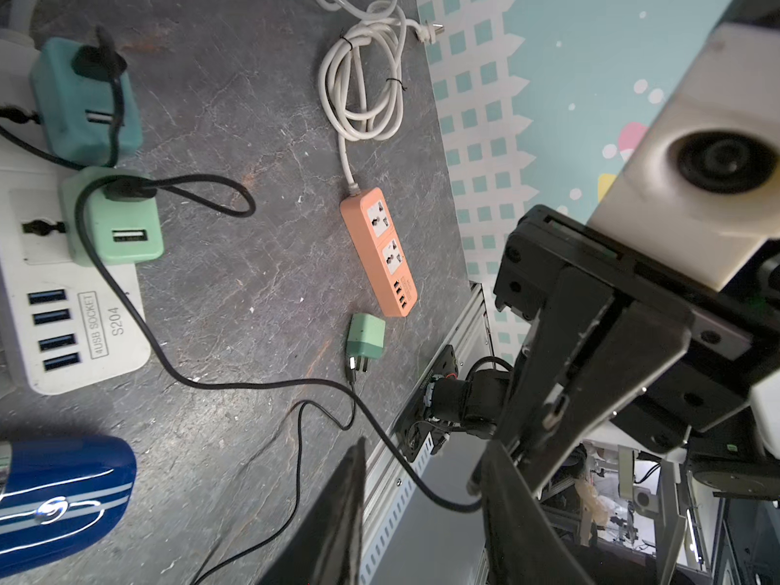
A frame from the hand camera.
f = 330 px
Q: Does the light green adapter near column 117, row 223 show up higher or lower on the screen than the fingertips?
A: In the frame, the light green adapter near column 117, row 223 appears higher than the fingertips.
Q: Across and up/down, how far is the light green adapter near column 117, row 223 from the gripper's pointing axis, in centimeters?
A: Shift 13.9 centimeters to the left and 4.4 centimeters up.
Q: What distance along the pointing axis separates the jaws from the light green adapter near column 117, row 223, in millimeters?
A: I'd say 83 millimeters.
